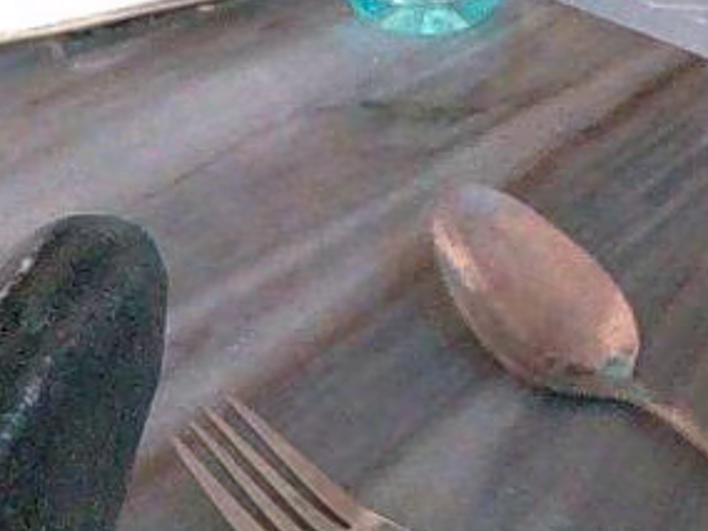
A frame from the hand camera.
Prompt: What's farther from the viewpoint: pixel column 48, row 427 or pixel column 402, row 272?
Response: I'd go with pixel column 402, row 272.

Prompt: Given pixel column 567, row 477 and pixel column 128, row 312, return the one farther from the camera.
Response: Pixel column 567, row 477, by depth.

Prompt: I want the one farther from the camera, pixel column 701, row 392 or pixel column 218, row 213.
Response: Pixel column 218, row 213 is more distant.

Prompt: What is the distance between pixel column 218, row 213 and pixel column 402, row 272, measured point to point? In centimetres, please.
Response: I'd say 6.3 cm.

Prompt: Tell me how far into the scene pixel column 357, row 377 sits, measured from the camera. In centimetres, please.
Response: Approximately 24.9 cm.

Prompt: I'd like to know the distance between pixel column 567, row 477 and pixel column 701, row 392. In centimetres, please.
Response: Somewhere around 4.5 cm.

